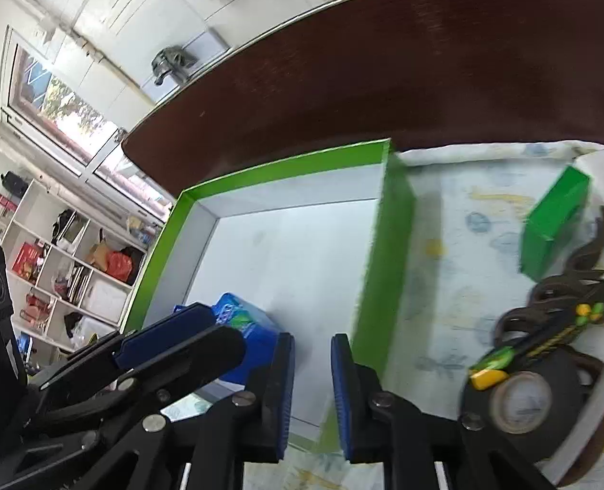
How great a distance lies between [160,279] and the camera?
30.8cm

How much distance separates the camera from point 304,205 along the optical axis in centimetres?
28.4

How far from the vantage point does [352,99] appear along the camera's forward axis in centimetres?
20.0

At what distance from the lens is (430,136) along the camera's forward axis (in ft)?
0.67

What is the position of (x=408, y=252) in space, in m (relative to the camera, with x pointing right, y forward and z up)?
(0.075, 0.198, -0.005)

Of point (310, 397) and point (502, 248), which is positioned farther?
point (310, 397)

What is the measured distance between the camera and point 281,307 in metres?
0.24

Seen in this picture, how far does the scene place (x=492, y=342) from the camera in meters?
0.14

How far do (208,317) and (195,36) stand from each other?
0.77 metres

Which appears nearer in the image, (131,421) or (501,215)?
(131,421)

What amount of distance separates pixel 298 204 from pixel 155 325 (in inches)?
7.49

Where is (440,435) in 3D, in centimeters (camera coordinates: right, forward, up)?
(3.6, 5.9, -4.9)

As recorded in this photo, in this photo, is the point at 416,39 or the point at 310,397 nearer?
the point at 416,39

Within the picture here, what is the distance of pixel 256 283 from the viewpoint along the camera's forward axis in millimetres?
272

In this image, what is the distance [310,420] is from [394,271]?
0.382ft

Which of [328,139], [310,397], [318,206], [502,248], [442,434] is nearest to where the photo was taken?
[442,434]

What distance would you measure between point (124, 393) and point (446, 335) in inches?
6.58

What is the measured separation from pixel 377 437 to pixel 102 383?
0.417ft

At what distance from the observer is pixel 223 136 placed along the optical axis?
0.28 metres

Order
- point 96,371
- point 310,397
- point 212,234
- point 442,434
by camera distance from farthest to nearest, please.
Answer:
point 212,234 > point 310,397 > point 96,371 > point 442,434

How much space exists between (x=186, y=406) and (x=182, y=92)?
30.4 centimetres

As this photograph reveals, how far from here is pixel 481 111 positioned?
0.16 m

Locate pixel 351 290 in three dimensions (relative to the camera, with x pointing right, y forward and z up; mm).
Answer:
(36, 213, -33)
